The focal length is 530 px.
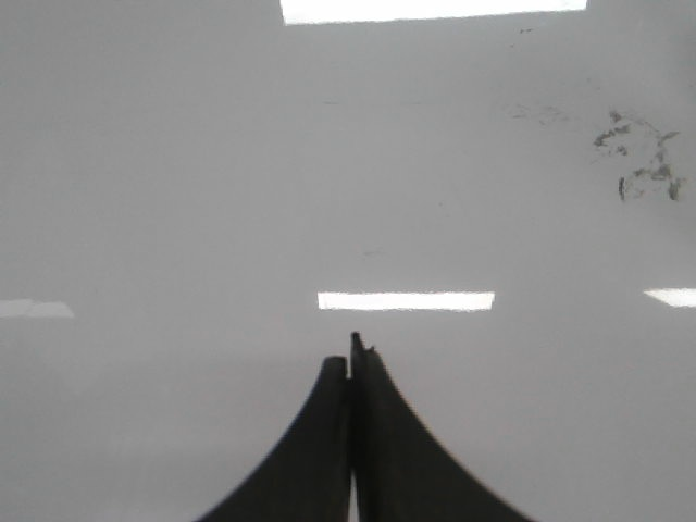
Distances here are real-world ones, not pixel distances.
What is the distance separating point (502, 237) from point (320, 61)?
161mm

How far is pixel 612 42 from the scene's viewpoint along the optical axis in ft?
1.120

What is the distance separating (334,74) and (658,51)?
0.205m

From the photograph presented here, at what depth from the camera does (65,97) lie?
1.144ft

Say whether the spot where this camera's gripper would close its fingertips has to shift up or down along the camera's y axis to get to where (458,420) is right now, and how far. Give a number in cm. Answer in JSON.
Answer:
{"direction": "down", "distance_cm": 6.8}

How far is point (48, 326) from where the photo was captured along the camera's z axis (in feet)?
1.075

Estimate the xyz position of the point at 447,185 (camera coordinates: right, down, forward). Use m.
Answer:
(0.064, -0.039, 0.334)

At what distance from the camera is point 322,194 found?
0.335m

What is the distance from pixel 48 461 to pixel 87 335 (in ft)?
0.246

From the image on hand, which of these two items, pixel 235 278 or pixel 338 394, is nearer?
pixel 338 394

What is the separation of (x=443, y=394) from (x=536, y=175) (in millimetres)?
145

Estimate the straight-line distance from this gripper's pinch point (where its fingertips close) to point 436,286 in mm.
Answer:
215

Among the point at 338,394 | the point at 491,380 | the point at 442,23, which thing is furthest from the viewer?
the point at 442,23

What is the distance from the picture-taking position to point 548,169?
0.333 metres

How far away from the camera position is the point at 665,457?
307mm

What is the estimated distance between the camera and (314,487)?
0.068 metres

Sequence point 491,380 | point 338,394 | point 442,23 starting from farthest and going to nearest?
1. point 442,23
2. point 491,380
3. point 338,394

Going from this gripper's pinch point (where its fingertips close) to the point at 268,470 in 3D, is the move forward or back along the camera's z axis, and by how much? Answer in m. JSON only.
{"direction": "back", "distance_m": 0.044}

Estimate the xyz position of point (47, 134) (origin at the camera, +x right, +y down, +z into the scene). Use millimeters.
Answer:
(-190, -73, 346)

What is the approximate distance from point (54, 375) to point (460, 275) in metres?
0.251

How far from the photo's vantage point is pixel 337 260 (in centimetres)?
32.8

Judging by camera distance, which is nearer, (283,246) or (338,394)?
(338,394)

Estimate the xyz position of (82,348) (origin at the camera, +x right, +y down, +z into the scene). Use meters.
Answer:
(-0.158, 0.060, 0.325)

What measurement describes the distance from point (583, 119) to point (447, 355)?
169 mm

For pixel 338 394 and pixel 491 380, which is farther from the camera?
pixel 491 380

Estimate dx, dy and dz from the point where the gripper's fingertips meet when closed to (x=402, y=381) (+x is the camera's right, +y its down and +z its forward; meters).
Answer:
(0.031, 0.046, 0.200)

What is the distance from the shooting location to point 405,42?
0.346m
